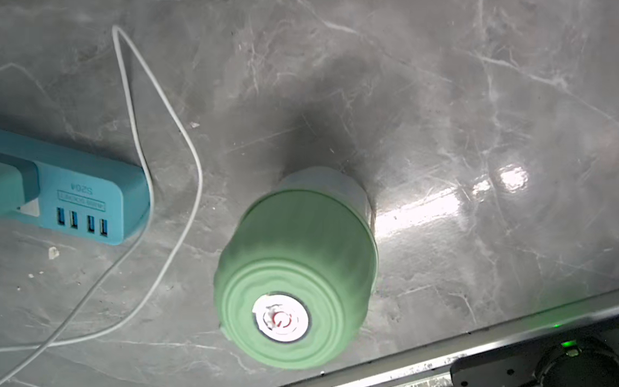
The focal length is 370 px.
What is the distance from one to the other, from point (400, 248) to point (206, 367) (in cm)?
21.9

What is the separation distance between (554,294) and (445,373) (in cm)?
11.1

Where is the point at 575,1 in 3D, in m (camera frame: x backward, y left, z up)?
(-0.204, -0.159, 0.107)

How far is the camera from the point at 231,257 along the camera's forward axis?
0.188 metres

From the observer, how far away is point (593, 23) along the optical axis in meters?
0.205

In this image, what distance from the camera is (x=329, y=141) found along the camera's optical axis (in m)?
0.264

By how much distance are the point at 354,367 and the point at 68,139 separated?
0.290 metres

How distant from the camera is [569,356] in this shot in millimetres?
270

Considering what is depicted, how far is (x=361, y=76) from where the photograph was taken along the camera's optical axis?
9.64 inches

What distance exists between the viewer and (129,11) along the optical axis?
0.264 m

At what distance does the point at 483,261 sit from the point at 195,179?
0.230 metres

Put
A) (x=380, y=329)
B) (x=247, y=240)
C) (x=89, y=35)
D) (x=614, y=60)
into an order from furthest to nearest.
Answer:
(x=380, y=329), (x=89, y=35), (x=614, y=60), (x=247, y=240)

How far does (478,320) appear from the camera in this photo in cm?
28.7

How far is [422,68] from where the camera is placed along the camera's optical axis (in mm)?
235

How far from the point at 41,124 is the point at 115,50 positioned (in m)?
0.086

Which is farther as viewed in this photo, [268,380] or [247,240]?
[268,380]

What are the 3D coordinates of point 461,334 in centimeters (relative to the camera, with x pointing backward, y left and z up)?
(-29.4, -13.0, -11.2)

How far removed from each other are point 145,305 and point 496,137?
321 mm

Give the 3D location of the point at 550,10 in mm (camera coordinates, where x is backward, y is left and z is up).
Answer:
(-209, -146, 103)

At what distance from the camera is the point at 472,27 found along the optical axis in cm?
22.1

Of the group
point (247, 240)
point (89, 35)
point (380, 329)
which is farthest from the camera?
point (380, 329)

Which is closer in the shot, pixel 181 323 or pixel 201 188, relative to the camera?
pixel 201 188

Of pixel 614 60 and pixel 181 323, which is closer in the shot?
pixel 614 60
